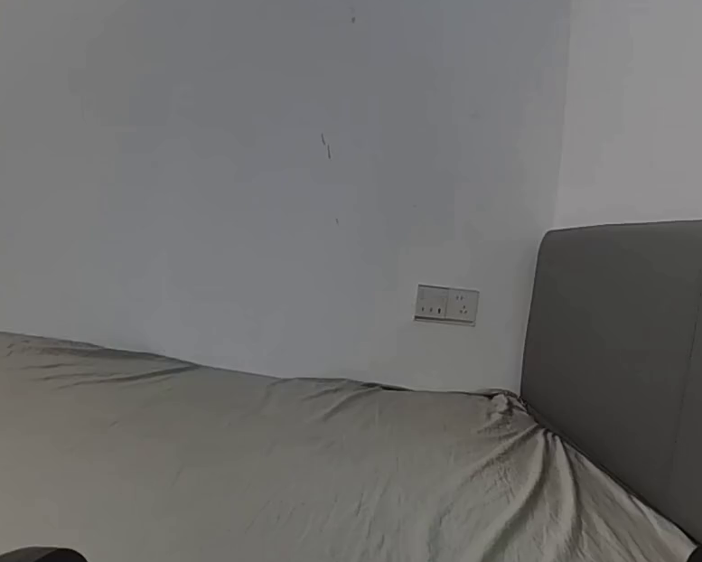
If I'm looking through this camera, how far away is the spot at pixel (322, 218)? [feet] Approximately 4.7 ft
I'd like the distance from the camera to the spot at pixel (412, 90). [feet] Approximately 4.6 ft
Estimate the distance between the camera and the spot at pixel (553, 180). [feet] Approximately 4.7 ft
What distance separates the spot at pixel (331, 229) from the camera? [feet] Approximately 4.7 ft
